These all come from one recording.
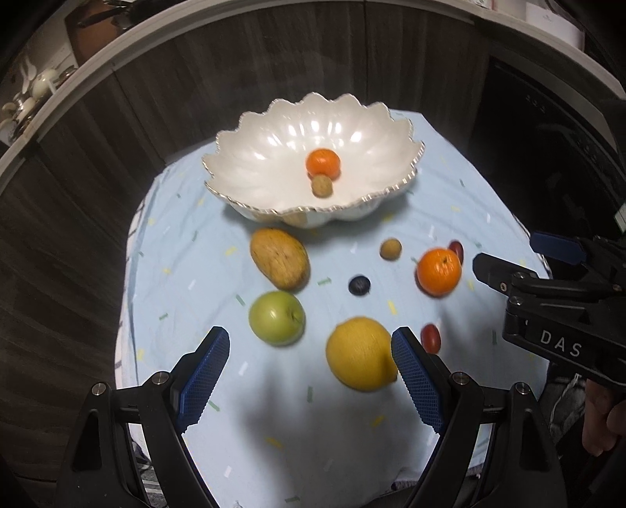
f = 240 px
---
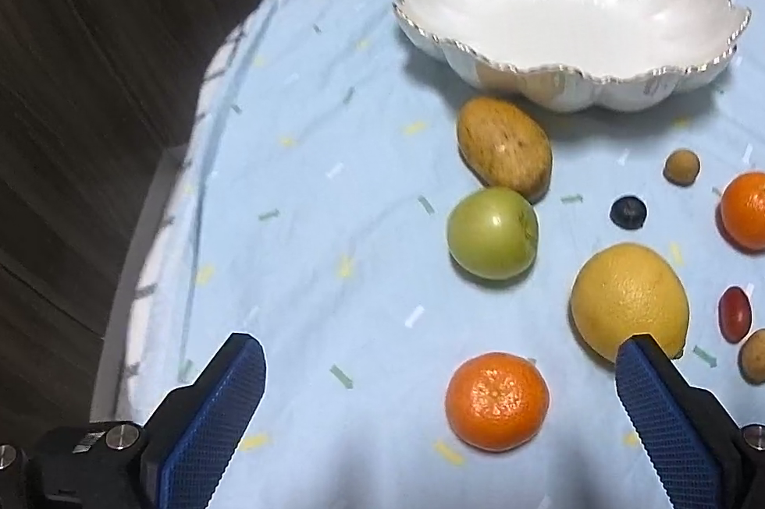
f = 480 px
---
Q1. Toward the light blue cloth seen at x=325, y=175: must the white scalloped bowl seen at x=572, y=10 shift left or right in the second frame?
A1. left

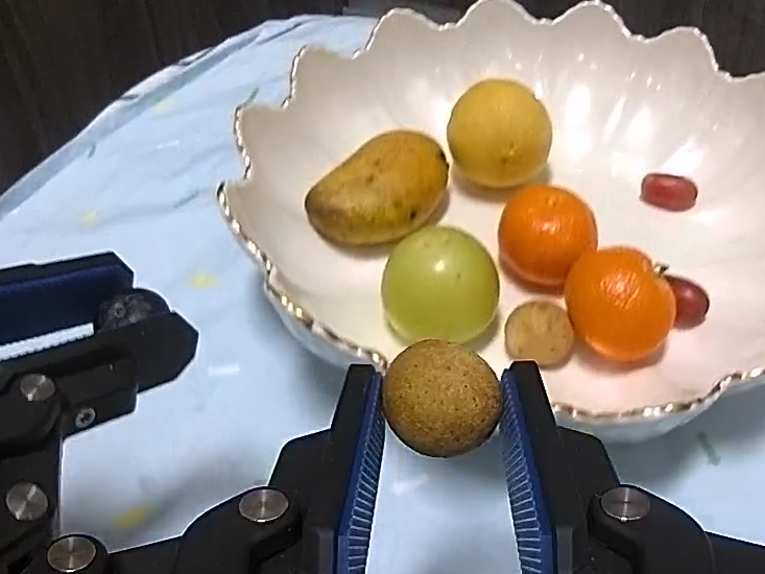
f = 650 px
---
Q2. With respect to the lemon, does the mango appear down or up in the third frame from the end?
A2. up

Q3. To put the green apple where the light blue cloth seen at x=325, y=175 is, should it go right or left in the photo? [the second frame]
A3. left

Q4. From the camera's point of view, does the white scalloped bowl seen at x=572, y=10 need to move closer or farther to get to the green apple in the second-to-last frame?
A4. closer

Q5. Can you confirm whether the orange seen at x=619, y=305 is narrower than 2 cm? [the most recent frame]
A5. no

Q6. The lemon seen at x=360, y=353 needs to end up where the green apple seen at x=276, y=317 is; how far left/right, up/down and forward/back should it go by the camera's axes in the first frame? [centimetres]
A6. left by 6.1, up by 2.0 and forward by 2.9

